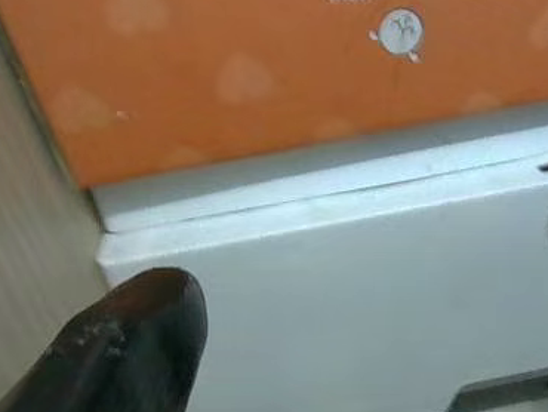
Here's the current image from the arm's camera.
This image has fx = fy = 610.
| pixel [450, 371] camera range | 29.8 cm. |
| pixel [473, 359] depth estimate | 29.3 cm. |
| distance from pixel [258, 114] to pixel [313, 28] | 3.9 cm. |
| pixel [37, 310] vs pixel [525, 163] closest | Pixel [37, 310]. |
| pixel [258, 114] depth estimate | 24.1 cm. |
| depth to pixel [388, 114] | 24.0 cm. |
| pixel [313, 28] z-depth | 22.4 cm. |
